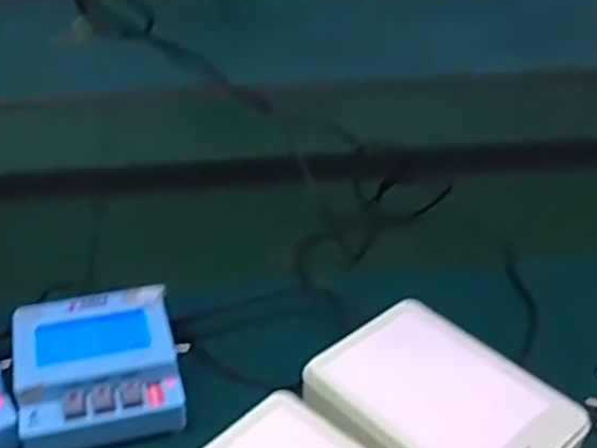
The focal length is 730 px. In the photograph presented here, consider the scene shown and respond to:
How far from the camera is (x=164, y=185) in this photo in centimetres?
77.3

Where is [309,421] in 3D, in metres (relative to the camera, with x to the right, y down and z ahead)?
(0.006, 0.112, 0.407)

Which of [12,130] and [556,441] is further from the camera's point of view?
[12,130]

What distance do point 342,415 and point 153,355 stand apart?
0.416 ft

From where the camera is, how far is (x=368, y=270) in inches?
25.90

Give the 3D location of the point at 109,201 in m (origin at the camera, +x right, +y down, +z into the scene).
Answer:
(-0.204, -0.024, 0.772)

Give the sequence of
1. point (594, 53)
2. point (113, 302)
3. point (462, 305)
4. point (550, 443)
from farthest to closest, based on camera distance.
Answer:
point (594, 53)
point (462, 305)
point (113, 302)
point (550, 443)

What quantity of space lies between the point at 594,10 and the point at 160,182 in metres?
0.739

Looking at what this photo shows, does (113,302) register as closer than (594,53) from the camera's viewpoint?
Yes

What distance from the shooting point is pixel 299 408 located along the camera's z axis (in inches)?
16.37

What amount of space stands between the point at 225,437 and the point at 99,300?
0.152m

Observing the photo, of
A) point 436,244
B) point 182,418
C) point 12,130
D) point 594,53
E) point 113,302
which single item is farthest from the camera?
point 594,53

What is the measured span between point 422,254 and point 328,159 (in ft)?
0.400

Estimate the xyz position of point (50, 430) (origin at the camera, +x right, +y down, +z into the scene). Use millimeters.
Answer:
(-150, 125, 424)

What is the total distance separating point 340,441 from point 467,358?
10.8cm

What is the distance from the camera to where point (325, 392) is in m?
0.430

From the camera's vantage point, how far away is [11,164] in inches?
39.85

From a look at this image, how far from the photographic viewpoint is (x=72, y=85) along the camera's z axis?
1031mm

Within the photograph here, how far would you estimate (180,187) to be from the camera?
764 millimetres

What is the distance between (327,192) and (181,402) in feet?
0.942

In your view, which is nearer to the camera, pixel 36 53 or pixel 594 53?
pixel 36 53

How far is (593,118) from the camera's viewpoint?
3.941 ft

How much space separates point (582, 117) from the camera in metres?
1.208
